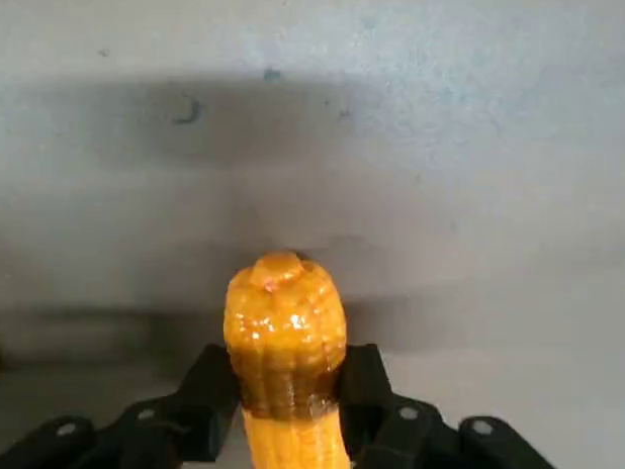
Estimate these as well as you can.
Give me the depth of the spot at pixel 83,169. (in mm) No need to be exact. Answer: 158mm
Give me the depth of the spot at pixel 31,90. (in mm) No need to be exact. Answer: 148mm
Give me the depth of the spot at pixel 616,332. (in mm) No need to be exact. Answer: 186mm
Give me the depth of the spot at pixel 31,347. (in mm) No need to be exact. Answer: 183mm
